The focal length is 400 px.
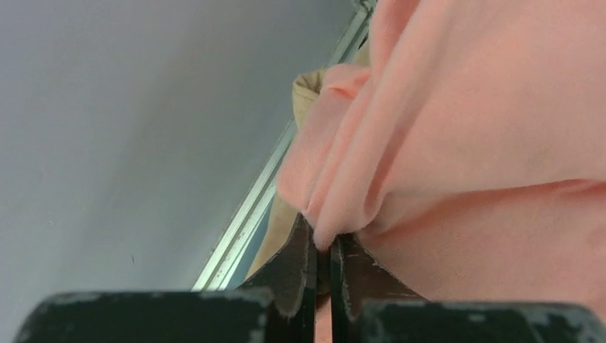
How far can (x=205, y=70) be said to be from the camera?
260mm

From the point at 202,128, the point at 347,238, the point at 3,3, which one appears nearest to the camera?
the point at 347,238

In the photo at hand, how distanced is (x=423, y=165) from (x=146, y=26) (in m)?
0.163

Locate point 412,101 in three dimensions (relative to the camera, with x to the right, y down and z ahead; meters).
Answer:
(0.036, -0.023, 0.126)

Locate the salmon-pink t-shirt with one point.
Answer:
[523, 133]

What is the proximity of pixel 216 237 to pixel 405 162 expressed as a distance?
25.3 centimetres

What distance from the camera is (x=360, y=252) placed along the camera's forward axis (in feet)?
0.331

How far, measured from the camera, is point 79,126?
214 millimetres

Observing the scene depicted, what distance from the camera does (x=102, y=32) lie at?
0.644ft

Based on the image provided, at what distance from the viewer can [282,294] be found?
75mm

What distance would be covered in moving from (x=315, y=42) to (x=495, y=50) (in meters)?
0.223

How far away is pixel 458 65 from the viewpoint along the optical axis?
12.9 centimetres

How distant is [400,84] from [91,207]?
208mm

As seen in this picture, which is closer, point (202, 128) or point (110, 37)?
point (110, 37)

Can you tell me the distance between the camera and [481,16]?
0.126 meters

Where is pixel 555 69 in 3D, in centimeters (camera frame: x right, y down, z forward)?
(8.8, -3.5, 13.1)

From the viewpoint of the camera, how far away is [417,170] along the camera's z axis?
0.441 ft
